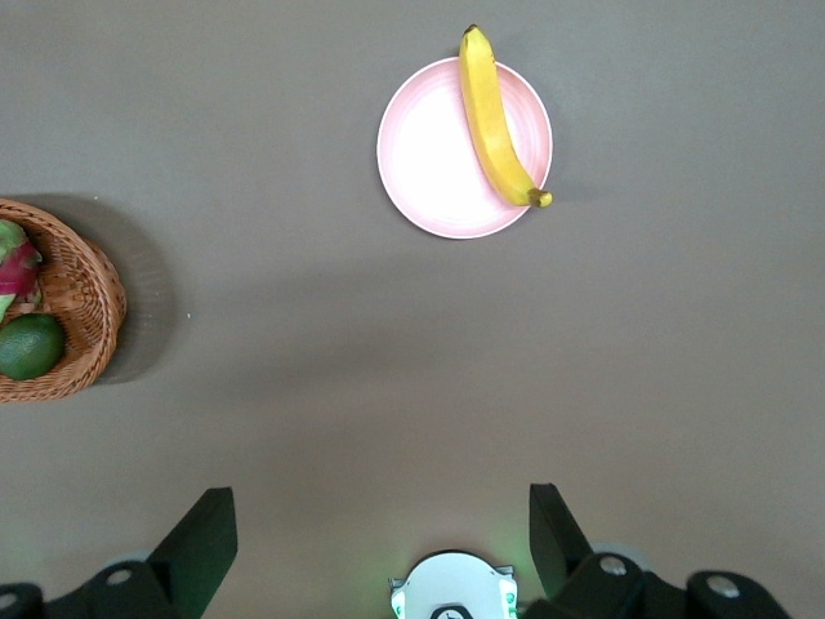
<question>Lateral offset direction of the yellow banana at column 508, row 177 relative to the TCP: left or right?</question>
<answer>Right.</answer>
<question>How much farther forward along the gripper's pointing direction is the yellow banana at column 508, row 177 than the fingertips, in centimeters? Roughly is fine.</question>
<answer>39 centimeters.</answer>
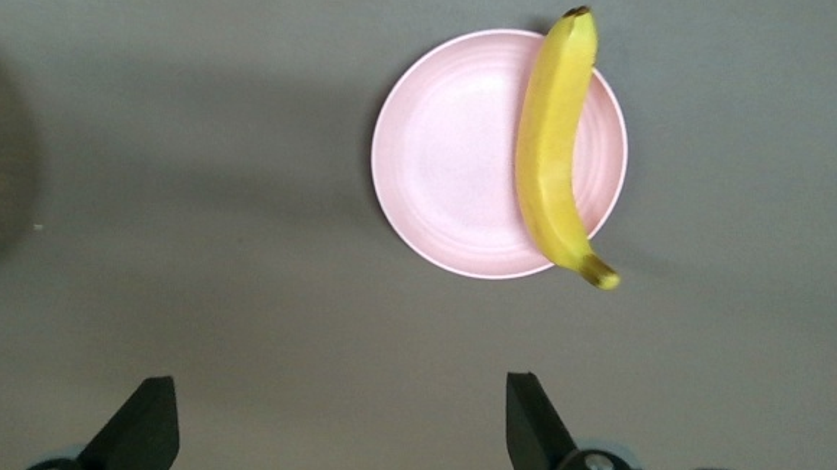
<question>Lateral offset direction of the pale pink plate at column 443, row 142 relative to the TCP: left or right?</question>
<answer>Right.</answer>
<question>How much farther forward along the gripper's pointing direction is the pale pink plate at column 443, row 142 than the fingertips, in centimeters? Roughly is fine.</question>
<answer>29 centimeters.</answer>
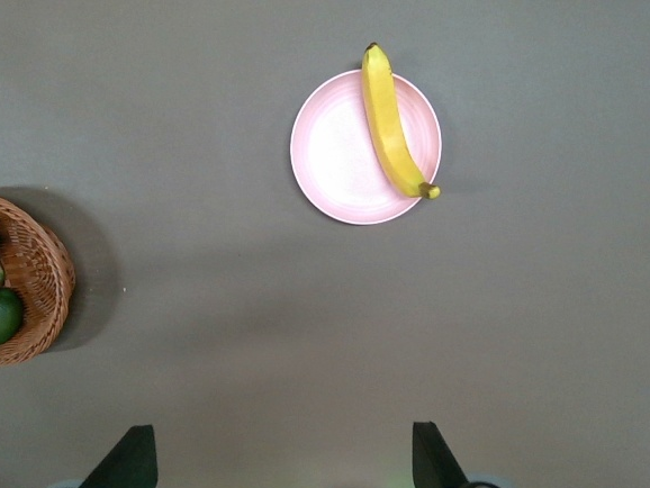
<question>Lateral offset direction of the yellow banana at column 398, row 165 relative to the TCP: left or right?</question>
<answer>Right.</answer>
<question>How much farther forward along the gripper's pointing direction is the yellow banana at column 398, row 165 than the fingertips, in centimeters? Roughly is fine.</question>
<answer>40 centimeters.</answer>
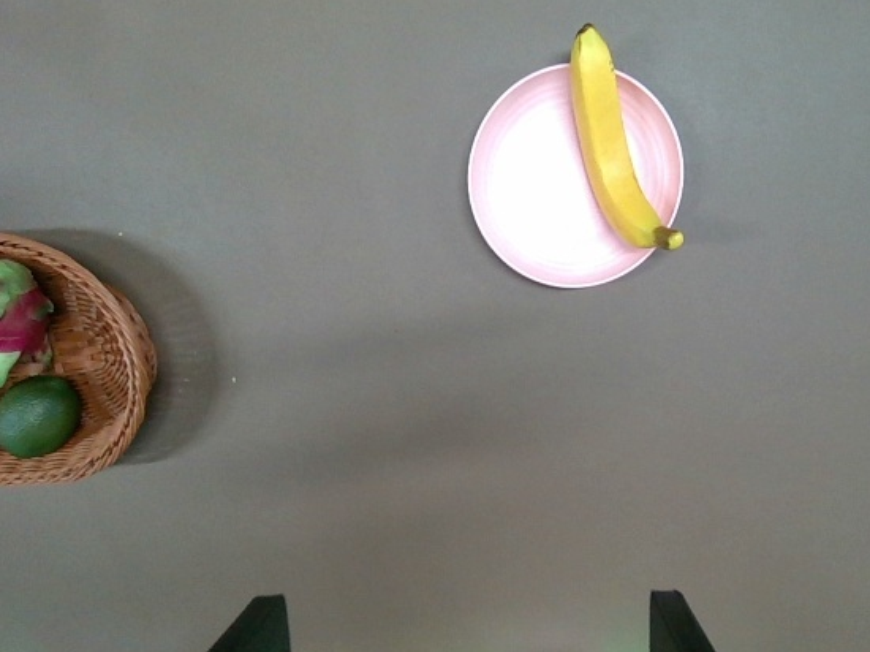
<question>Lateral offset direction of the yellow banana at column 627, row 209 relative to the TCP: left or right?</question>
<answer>Right.</answer>
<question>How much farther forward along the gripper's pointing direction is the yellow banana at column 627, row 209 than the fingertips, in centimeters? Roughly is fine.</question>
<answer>39 centimeters.</answer>
